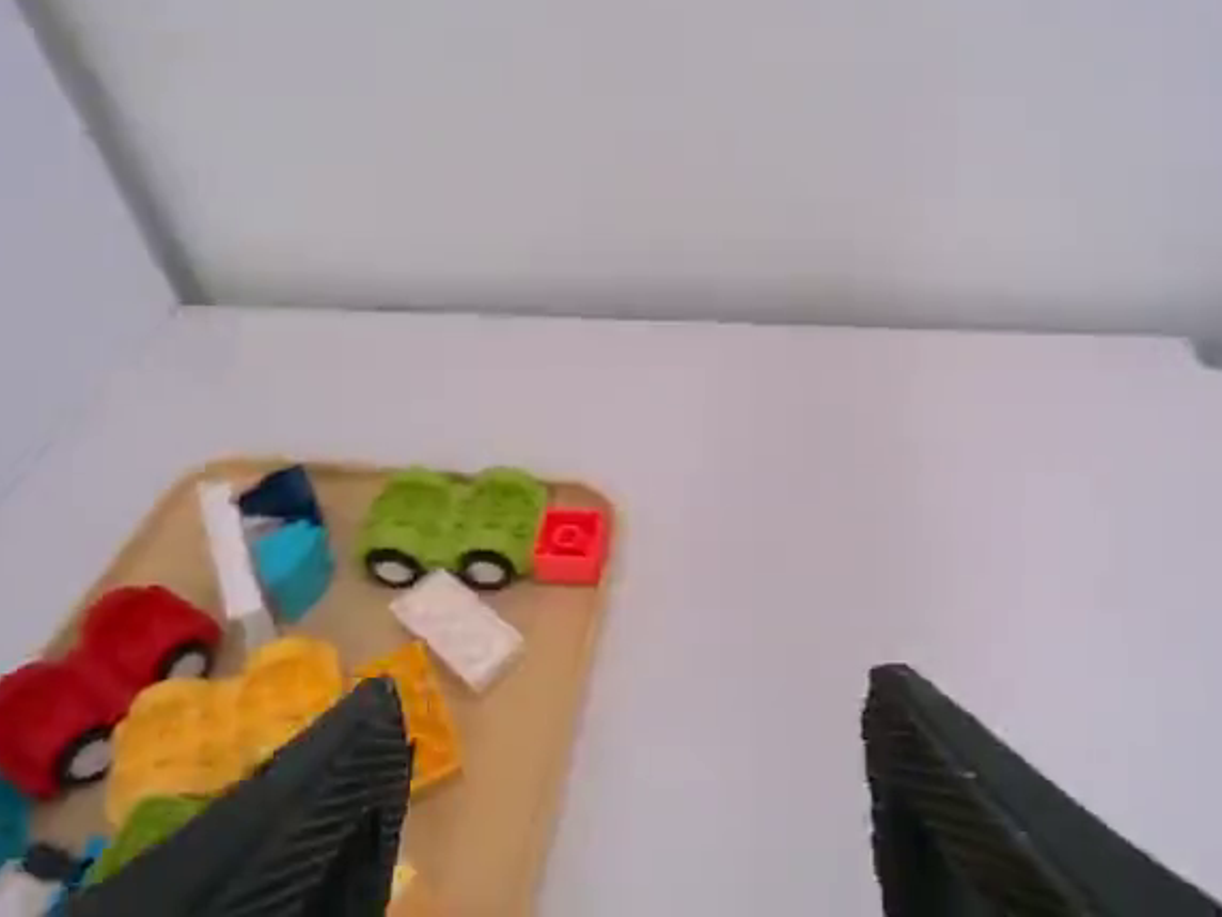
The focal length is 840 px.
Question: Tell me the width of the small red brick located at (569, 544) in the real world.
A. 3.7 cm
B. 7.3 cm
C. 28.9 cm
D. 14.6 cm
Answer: A. 3.7 cm

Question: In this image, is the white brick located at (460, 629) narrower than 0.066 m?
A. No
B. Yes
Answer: B. Yes

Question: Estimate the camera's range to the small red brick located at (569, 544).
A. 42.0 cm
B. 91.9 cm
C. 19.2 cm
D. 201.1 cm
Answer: A. 42.0 cm

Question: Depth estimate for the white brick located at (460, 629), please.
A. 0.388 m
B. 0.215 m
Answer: A. 0.388 m

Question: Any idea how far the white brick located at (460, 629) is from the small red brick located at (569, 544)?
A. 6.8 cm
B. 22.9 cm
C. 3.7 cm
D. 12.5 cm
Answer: A. 6.8 cm

